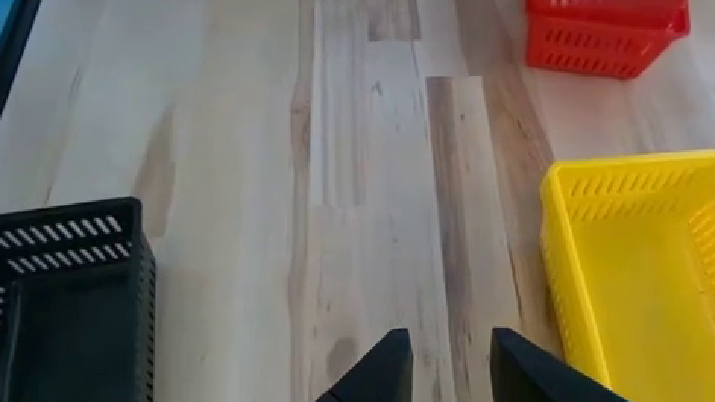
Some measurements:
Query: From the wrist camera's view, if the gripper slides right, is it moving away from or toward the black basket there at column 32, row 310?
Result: Away from.
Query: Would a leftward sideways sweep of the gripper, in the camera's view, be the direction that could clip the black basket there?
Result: Yes.
